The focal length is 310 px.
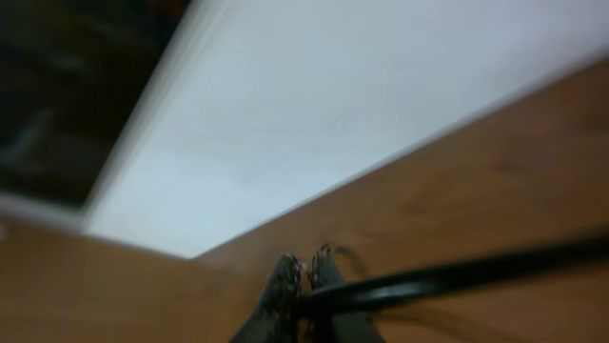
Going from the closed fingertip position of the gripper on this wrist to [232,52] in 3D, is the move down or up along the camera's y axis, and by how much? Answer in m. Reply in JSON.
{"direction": "up", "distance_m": 0.180}

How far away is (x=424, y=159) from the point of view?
1.592 feet

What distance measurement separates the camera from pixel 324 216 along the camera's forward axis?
0.62m

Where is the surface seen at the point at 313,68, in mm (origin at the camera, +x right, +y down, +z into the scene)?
(15, -129, 392)

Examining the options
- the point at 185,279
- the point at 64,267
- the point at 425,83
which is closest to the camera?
the point at 425,83

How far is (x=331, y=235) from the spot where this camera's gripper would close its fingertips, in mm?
501

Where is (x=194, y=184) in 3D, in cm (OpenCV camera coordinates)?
(-22.9, 3.1, 65.9)

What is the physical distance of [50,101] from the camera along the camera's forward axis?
0.73 metres

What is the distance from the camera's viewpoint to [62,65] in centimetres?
67.1

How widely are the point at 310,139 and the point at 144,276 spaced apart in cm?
83.4

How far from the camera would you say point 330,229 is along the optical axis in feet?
1.95

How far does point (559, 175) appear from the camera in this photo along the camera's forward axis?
0.34 meters

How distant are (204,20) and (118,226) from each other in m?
0.76

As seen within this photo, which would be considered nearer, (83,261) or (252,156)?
(252,156)

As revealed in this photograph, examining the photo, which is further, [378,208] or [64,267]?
[64,267]

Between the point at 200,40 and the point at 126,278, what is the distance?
888 mm

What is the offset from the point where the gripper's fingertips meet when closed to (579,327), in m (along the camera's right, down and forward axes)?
(0.253, 0.108, 0.184)

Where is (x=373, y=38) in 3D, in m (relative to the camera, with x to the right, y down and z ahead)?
(0.082, -0.151, 0.353)

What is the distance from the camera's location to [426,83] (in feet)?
1.31

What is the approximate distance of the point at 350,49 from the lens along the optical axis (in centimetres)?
36.7

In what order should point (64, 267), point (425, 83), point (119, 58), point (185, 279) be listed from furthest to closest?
point (185, 279)
point (64, 267)
point (119, 58)
point (425, 83)

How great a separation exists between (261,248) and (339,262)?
0.28 m

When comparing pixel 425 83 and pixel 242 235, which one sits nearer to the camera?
pixel 425 83

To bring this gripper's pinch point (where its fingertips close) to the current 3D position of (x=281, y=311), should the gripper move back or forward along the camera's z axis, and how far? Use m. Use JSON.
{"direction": "back", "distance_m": 0.031}

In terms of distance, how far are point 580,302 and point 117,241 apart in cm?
111.7

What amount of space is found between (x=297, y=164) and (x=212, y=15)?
0.945ft

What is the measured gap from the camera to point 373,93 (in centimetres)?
42.1
